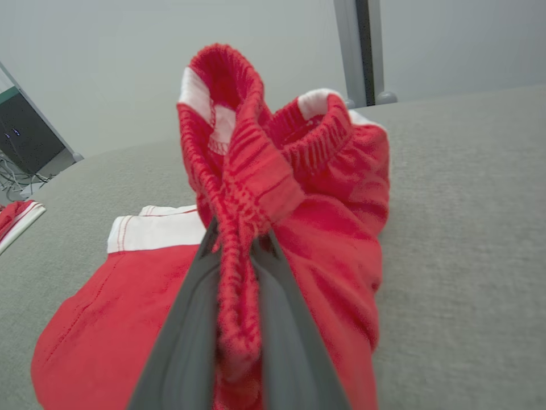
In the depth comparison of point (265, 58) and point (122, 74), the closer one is point (265, 58).
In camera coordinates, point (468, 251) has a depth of 6.2 inches.
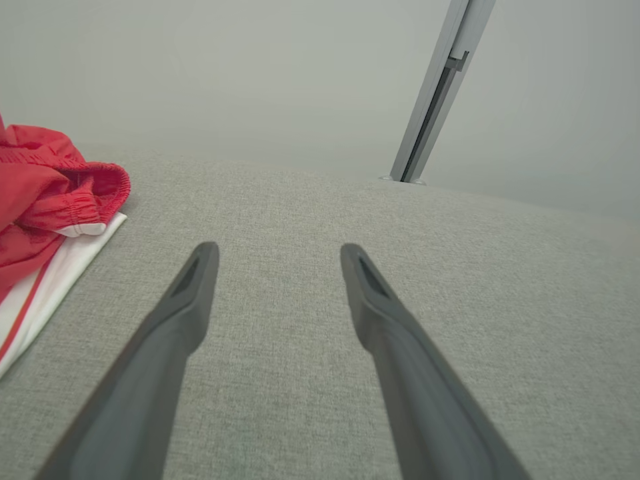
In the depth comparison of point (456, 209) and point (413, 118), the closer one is point (456, 209).
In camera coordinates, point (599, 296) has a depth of 11.4 inches.
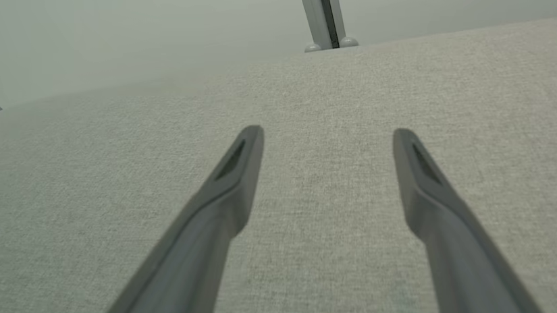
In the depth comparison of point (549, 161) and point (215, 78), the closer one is point (549, 161).
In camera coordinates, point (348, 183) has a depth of 8.2 inches.
